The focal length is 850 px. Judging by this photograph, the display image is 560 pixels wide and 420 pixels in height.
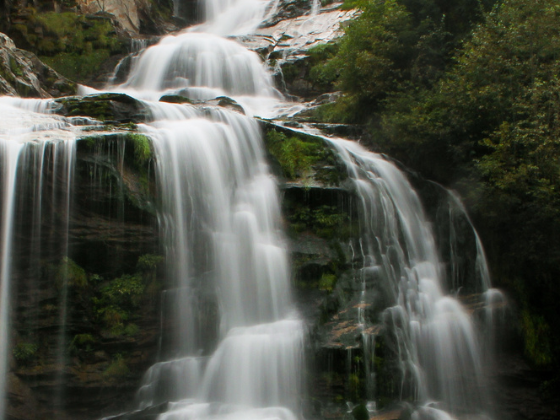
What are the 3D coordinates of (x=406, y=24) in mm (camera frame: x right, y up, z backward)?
(3461, 5095, -24382)

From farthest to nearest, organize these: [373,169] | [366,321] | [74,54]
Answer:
1. [74,54]
2. [373,169]
3. [366,321]

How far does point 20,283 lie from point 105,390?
278 cm

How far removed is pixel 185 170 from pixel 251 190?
5.17ft

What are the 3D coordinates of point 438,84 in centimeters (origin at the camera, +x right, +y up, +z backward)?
(404, 317, -2246)

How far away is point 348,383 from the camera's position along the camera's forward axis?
16.1 metres

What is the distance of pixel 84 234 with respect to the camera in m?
17.3

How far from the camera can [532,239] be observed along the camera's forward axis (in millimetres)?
19493

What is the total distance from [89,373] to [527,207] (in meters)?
10.3

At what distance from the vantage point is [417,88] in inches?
907

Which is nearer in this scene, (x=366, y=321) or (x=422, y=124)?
(x=366, y=321)

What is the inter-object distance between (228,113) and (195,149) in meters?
1.94

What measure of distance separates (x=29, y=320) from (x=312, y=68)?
1566 cm

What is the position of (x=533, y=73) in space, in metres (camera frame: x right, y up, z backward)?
(6.11, 3.26, -21.38)

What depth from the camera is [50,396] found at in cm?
1680

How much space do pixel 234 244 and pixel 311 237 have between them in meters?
1.74

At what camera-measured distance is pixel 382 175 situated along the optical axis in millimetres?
20541

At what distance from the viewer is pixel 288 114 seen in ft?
88.7

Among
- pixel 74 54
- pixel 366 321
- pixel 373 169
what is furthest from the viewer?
pixel 74 54

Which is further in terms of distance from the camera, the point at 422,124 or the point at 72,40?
the point at 72,40

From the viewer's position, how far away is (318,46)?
30561 mm

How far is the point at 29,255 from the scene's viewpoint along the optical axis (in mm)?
16869

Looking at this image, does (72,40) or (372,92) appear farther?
(72,40)
